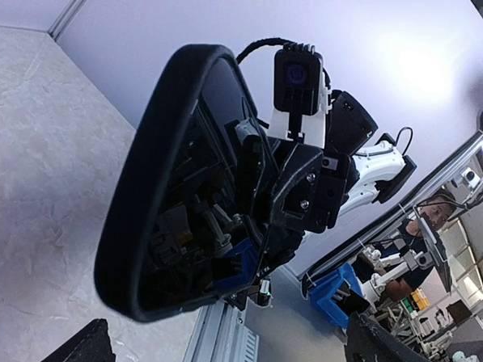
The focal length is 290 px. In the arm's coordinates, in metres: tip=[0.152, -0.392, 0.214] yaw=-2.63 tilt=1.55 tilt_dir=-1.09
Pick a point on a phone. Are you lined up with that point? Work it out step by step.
Phone: at (178, 246)
Where the gripper would land if lowered vertically: below the image
Gap right in the image ≈ -0.041 m
Gap up in the image ≈ -0.004 m
Image right, in the arm's axes = (cos(yaw), sin(yaw)) = (cos(-2.63), sin(-2.63)) = (-0.872, -0.490)
Image up, in the arm's axes = (-sin(yaw), cos(yaw)) = (0.490, -0.872)
Move = gap right * image right + gap up * image up = -0.041 * (-0.872, -0.490) + (-0.004) * (0.490, -0.872) = (0.034, 0.024) m
Target = tip + move = (0.152, -0.392) + (0.034, 0.024) = (0.186, -0.368) m
Length of the move = sqrt(0.034^2 + 0.024^2) = 0.042 m
Lined up (within 0.02 m)? 0.042 >= 0.02, so no
